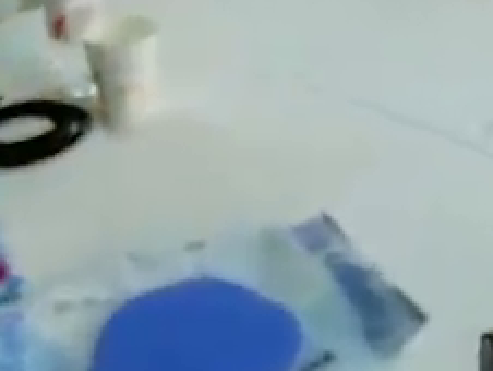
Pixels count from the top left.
- the cup at (123, 46) width: 0.056 m
- max dimension of the cup at (123, 46): 0.103 m
- the cup at (123, 46) depth (from camera): 0.363 m
